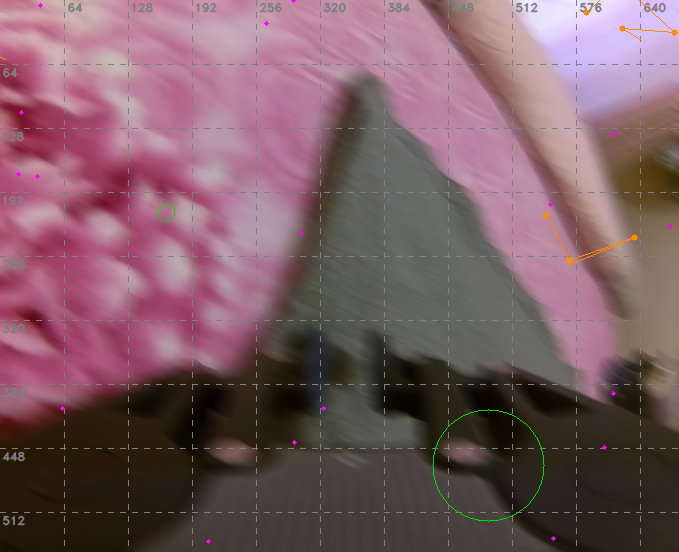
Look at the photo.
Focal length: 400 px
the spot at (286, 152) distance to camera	194 millimeters
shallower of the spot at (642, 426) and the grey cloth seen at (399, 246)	the spot at (642, 426)
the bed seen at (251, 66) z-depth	190 millimeters
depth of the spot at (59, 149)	108 millimeters
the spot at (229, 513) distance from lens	48 millimeters
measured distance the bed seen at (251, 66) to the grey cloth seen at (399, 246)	129 millimeters
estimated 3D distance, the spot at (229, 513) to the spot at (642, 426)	75 millimeters
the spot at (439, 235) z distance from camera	252 millimeters
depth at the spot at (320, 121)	222 millimeters
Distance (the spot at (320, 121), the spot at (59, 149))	152 millimeters
